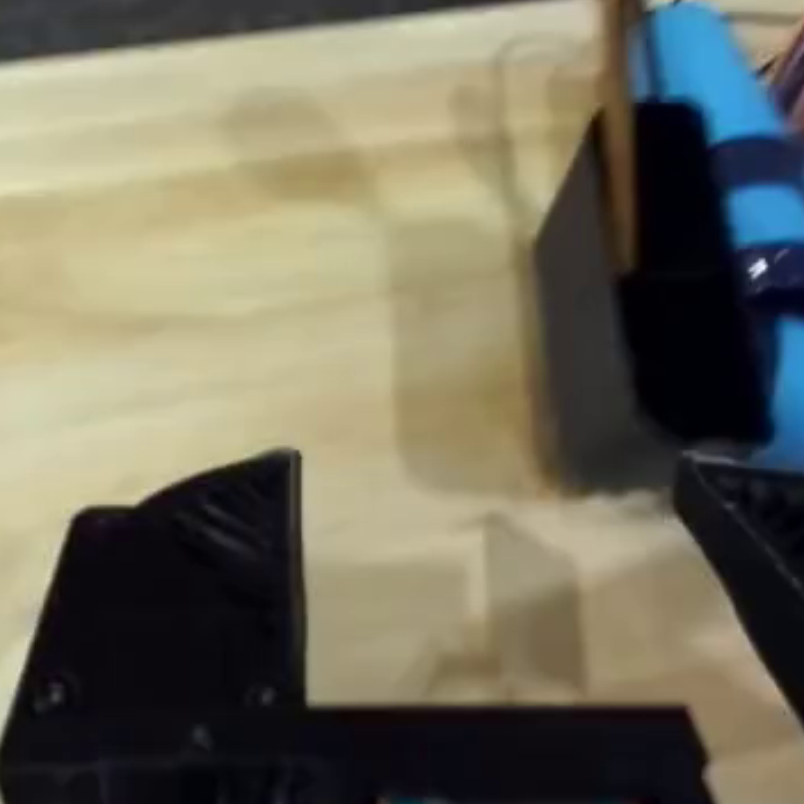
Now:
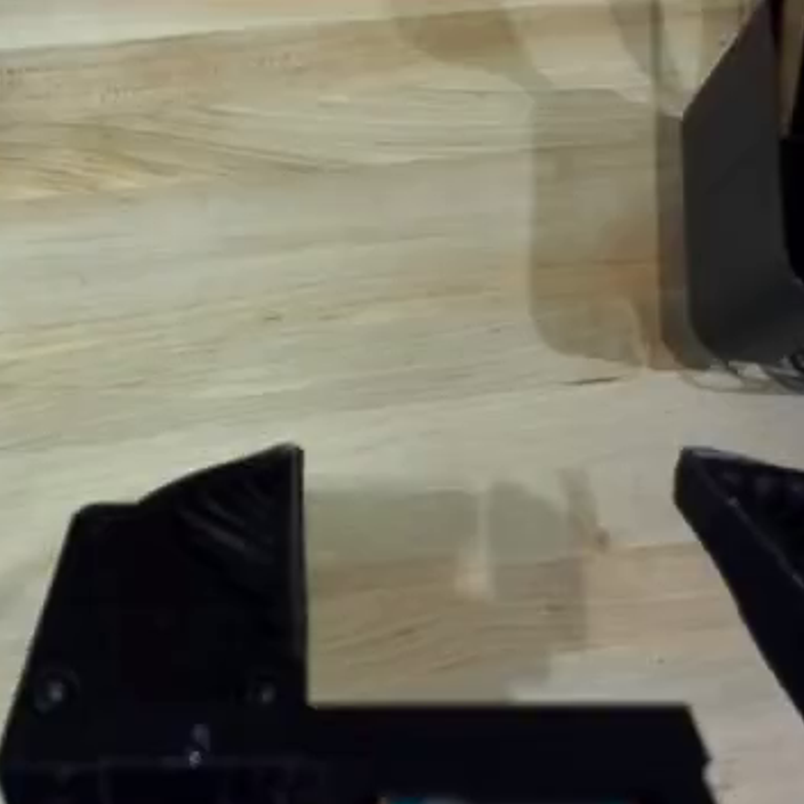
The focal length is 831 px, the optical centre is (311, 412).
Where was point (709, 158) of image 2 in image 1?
[560, 291]
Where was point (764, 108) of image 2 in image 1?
[599, 247]
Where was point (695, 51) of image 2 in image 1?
[545, 175]
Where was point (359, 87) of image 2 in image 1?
[207, 236]
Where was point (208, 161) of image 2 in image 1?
[49, 324]
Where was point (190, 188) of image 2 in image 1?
[30, 355]
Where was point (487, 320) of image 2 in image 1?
[358, 469]
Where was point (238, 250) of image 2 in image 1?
[85, 417]
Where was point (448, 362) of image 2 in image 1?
[320, 518]
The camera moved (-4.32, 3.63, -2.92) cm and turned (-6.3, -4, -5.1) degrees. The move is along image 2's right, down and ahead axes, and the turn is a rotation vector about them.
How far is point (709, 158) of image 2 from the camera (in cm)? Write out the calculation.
Match in image 1: (560, 291)
Lens distortion: small
Corrected for the turn = (560, 291) rotated by (6.3, 4, 5.1) degrees = (645, 218)
Disparity in x = 645 - 709 = -64 px
Pixels from centre = 645 - 311 = 334 px
Depth = (focal length * move right - pixels from centre * move ahead) / disparity = (831 * (-4.32) - 334 * (-2.92)) / (-64) = (-3589.92 - (-975.28)) / (-64) = -2614.64 / (-64) = 40.9 cm
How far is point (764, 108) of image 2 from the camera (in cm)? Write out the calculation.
Match in image 1: (599, 247)
Lens distortion: small
Corrected for the turn = (599, 247) rotated by (6.3, 4, 5.1) degrees = (693, 174)
Disparity in x = 693 - 764 = -71 px
Pixels from centre = 693 - 311 = 382 px
Depth = (focal length * move right - pixels from centre * move ahead) / disparity = (831 * (-4.32) - 382 * (-2.92)) / (-71) = (-3589.92 - (-1115.44)) / (-71) = -2474.48 / (-71) = 34.9 cm
